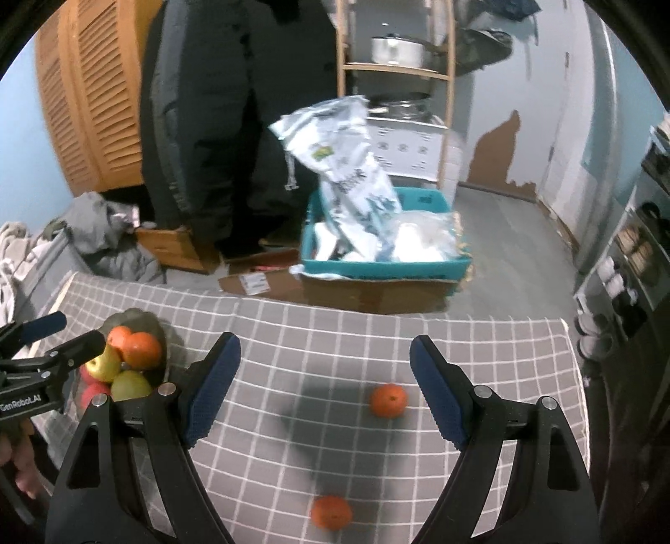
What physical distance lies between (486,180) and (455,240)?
129.2 centimetres

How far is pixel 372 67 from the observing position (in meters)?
0.496

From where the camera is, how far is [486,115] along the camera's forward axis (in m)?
1.048

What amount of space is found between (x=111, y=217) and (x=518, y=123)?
204.9cm

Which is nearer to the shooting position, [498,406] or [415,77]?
[498,406]

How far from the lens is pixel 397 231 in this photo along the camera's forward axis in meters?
0.517

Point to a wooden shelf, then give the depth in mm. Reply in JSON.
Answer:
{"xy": [398, 68], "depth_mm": 485}

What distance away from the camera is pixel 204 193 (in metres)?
0.518

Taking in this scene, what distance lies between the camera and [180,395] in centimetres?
6.7

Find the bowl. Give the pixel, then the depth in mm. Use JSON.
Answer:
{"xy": [157, 331], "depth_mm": 338}

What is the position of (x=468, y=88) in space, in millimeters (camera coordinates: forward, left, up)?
(666, -533, 674)

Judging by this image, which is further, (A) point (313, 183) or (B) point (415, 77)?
(B) point (415, 77)

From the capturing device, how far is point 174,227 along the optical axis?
64.5 centimetres

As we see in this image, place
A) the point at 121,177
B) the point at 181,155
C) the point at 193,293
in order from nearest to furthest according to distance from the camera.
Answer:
the point at 193,293
the point at 181,155
the point at 121,177

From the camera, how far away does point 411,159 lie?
0.620 metres

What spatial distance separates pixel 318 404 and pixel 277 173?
1.585ft

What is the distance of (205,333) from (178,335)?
5.5 centimetres

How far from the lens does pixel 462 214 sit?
120.5 centimetres

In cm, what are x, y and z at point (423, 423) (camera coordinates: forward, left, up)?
(27.3, -12.8, -19.6)
